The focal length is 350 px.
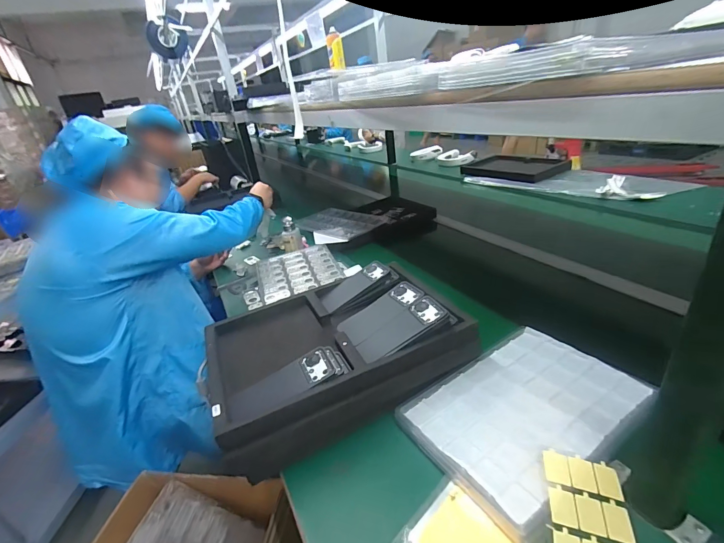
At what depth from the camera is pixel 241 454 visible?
0.476 m

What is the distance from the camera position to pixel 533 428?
482mm

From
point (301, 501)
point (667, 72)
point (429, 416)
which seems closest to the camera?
point (667, 72)

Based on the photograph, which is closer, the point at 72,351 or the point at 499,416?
the point at 499,416

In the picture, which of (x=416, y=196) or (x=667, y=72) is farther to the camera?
(x=416, y=196)

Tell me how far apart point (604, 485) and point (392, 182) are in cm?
222.7

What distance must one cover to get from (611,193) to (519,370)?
105.3 centimetres

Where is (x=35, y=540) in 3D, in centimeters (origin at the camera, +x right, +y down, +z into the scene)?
(-100.6, 83.0, 109.2)

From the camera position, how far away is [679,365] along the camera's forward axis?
0.320 metres

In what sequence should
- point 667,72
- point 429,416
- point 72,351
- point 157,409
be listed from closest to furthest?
point 667,72 → point 429,416 → point 72,351 → point 157,409

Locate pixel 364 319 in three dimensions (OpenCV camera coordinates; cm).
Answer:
(0.4, 8.9, 65.7)

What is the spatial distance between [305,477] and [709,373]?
0.464m

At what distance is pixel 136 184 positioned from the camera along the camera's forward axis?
3.179 feet

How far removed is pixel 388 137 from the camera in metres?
2.290

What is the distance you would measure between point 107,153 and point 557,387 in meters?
1.149

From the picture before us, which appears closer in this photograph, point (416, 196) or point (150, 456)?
point (150, 456)

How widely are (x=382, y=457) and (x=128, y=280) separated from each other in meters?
0.748

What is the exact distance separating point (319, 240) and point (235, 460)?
809 mm

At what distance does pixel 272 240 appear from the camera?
4.337 ft

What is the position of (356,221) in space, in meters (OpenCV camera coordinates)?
(-0.019, -0.187, 1.328)

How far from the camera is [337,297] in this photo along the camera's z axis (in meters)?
0.735

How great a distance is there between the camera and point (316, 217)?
1.440 m

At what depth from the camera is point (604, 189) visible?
1.331 metres
